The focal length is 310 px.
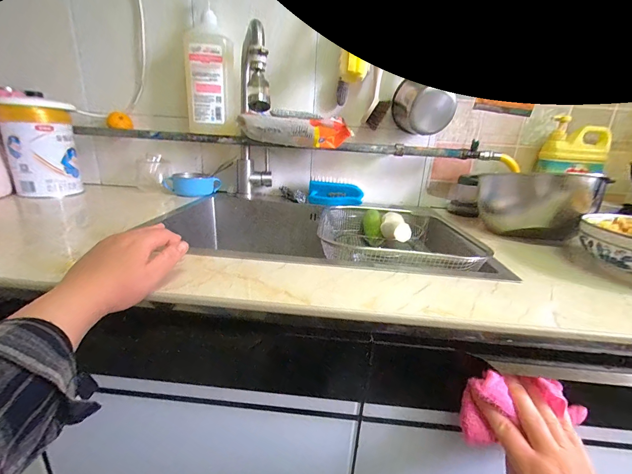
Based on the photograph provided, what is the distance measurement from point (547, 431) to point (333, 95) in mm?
788

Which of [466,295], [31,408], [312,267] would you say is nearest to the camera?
[31,408]

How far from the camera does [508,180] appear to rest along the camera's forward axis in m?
0.595

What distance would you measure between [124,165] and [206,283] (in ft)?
2.204

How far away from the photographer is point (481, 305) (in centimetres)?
34.5

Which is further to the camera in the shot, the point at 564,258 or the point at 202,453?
the point at 202,453

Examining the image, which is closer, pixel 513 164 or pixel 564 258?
pixel 564 258

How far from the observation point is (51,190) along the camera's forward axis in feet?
2.293

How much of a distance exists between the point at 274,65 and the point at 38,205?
2.115 ft

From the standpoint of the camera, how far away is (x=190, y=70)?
75.3cm

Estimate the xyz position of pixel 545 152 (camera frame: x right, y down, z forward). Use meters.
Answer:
(0.574, -0.213, 0.768)

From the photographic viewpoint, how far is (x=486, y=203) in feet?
2.106

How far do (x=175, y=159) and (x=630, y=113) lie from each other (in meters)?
1.185

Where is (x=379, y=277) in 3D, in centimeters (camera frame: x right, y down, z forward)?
(8.1, 5.2, 39.7)

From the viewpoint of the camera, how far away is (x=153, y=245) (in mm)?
343

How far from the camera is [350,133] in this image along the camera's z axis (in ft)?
2.375

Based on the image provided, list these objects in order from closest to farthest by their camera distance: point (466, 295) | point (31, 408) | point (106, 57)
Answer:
point (31, 408) → point (466, 295) → point (106, 57)

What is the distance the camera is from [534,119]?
77.8cm

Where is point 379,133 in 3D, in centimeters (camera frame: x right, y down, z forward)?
(16.2, -26.4, 78.2)

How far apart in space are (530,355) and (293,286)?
278 mm

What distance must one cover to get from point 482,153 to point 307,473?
84.0cm

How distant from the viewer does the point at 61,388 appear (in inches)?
9.07

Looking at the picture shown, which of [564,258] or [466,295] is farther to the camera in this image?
[564,258]
